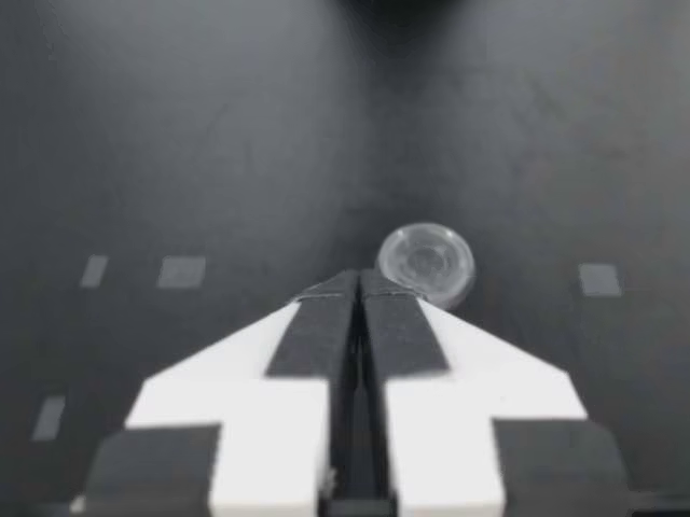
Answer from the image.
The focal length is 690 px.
From where this photo was taken, how far away is point [622, 294]? Reply in plain English. -> 34.7 cm.
What's the z-distance of point [543, 66] from the camera? Reply in plain English. -> Roughly 45.1 cm.
Need depth of point [154, 78] from the camera. Reply in plain English. -> Depth: 45.4 cm.
If you measured straight from point [259, 201] to point [59, 361] with a ruler, what would you get? Reply in plain English. -> Estimated: 13.2 cm.
